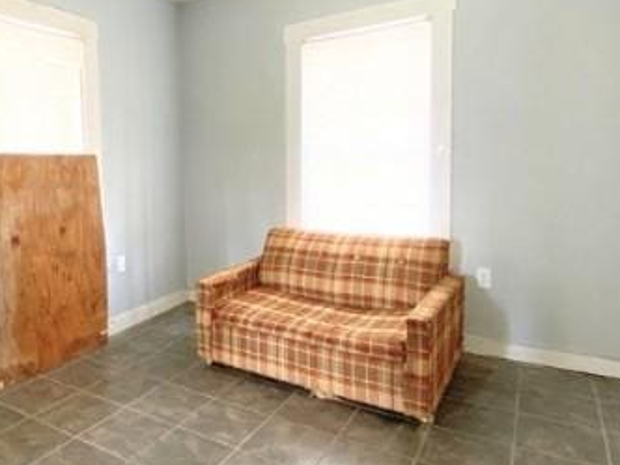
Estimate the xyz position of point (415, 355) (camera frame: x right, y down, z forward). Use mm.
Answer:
(429, 543, 2348)

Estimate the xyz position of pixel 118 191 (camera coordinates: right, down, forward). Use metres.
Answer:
(-1.43, -0.30, 3.27)

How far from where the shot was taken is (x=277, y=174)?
3596 millimetres

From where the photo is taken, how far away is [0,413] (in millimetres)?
2172

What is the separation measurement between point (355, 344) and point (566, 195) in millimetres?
1468

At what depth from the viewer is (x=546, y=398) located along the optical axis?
276cm

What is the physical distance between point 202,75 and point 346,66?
1186 millimetres

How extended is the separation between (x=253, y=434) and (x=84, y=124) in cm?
219

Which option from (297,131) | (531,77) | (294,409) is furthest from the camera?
(297,131)

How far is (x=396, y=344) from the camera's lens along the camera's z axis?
2.40 meters

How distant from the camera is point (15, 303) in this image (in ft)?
7.99

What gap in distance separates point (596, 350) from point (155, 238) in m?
2.88

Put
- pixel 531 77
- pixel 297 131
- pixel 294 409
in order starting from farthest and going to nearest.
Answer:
pixel 297 131 → pixel 531 77 → pixel 294 409

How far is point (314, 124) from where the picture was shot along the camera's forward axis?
3447mm

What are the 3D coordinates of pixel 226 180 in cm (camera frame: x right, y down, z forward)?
(-70, -43, 375)

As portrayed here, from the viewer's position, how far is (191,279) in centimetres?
409

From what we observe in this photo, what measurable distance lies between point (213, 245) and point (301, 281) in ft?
3.51

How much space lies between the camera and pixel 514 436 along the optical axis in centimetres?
240

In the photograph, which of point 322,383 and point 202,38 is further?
point 202,38

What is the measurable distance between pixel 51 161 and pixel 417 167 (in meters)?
2.31

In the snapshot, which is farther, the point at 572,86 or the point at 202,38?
the point at 202,38

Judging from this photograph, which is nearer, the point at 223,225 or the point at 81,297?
the point at 81,297

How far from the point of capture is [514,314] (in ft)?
10.4
